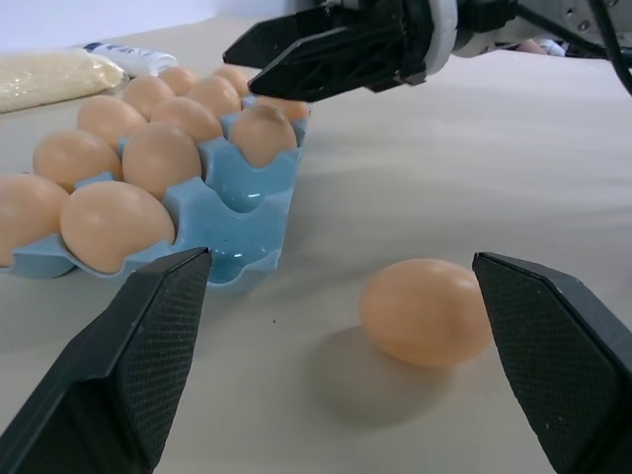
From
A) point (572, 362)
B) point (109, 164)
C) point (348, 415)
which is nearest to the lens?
point (572, 362)

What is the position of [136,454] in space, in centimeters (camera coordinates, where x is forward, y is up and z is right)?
(6.3, -3.6, -2.9)

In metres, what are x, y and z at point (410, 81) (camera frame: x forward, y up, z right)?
(0.211, 0.085, 0.052)

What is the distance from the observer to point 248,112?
0.223 metres

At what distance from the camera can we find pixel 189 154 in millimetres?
200

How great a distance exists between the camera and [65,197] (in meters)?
0.170

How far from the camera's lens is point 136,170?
0.629ft

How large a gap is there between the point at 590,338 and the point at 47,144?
22.8 centimetres

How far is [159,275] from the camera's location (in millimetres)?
76

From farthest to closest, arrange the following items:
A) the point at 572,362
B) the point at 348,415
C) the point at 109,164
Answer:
the point at 109,164 > the point at 348,415 > the point at 572,362

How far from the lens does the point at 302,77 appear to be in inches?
7.67

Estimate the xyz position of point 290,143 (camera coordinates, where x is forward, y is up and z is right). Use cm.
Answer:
(22.4, 5.4, -1.4)

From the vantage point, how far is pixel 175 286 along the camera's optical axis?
79 mm

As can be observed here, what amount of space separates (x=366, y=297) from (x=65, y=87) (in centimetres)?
39.0

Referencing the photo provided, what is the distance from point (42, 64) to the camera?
1.208 feet

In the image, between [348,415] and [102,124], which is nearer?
[348,415]

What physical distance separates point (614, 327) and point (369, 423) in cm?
8.9

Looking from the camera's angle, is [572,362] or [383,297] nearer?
[572,362]

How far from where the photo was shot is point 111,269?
0.160 meters

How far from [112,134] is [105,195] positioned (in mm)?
89

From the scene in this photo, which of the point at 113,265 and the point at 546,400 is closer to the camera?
the point at 546,400

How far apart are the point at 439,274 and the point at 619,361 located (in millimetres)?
85
